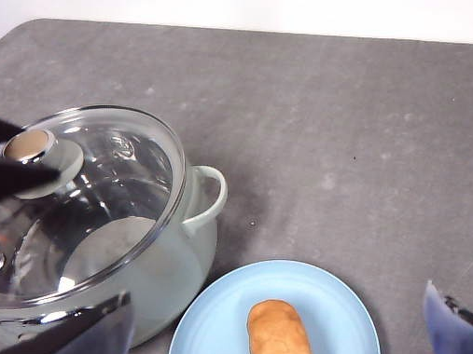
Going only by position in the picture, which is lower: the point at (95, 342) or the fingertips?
the point at (95, 342)

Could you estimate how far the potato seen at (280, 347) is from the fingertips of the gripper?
250 mm

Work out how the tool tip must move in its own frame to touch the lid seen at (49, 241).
left: 265 mm, down: 123 mm and forward: 327 mm

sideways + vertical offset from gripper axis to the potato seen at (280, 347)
left: 1 mm and down: 163 mm

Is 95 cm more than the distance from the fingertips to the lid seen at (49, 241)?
yep

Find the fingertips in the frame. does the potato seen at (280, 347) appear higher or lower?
lower

